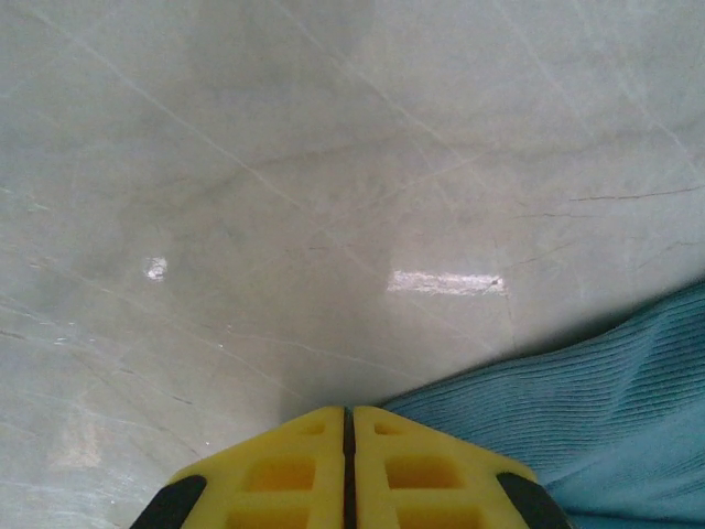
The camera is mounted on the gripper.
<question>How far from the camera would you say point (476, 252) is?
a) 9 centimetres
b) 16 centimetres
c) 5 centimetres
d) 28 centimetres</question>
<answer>a</answer>
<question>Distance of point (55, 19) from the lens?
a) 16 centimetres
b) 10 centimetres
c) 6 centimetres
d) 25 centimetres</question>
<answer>c</answer>
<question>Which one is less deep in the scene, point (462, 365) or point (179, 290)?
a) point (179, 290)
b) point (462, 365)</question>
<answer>a</answer>
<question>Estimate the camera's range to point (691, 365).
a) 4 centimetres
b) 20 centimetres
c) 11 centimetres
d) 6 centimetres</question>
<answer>c</answer>
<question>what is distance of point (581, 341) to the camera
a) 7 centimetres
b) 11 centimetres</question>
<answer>b</answer>
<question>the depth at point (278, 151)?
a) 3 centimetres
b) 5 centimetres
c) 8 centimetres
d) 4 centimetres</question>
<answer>c</answer>
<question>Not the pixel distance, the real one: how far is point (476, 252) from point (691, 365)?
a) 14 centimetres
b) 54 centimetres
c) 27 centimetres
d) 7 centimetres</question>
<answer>d</answer>
